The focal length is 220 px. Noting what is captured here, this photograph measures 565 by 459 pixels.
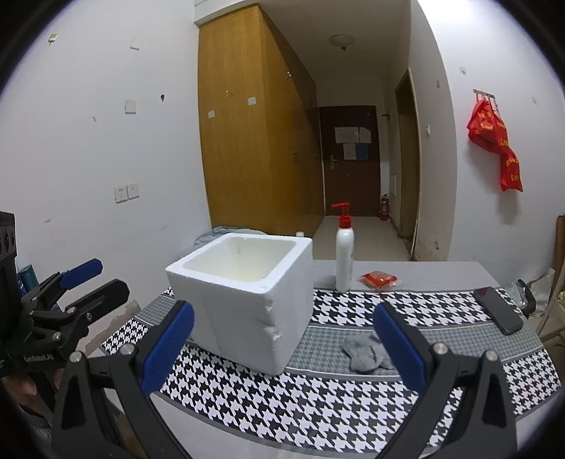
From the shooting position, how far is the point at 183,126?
1330 mm

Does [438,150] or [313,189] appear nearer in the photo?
[438,150]

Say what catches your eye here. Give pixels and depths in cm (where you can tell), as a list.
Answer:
- flat red packet [380, 280]: 46.5 cm
- dark phone [498, 310]
- white pump bottle [344, 261]: 44.8 cm
- houndstooth cloth [353, 399]: 22.5 cm
- grey sock [367, 353]: 28.5 cm

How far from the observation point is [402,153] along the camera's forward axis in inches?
91.03

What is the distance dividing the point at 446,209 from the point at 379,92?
9.783 feet

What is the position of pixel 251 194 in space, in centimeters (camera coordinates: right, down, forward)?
(-23.7, -34.5, 158.8)

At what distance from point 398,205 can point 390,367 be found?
2954 mm

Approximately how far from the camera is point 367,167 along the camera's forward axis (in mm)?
3489

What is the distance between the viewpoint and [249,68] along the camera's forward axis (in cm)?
121.9

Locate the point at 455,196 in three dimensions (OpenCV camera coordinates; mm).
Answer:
(1104, -284, 1043)

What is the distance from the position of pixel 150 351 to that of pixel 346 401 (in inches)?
10.77

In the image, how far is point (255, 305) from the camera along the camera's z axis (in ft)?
0.764

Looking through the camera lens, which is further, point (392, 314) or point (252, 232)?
point (252, 232)

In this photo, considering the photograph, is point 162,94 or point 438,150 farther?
point 438,150

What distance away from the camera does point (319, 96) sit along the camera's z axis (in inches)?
128.78

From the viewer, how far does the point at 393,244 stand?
253.6 centimetres

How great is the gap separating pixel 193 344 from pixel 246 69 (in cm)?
171.9

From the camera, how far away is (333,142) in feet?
11.542
